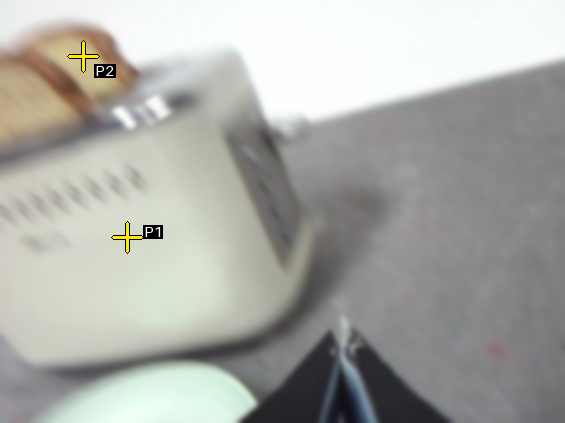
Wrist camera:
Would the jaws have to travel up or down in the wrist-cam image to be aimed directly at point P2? Up
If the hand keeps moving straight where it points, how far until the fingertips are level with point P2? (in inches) Approx. 10.4 inches
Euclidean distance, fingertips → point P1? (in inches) Approx. 8.8 inches
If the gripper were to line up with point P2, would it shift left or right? Left
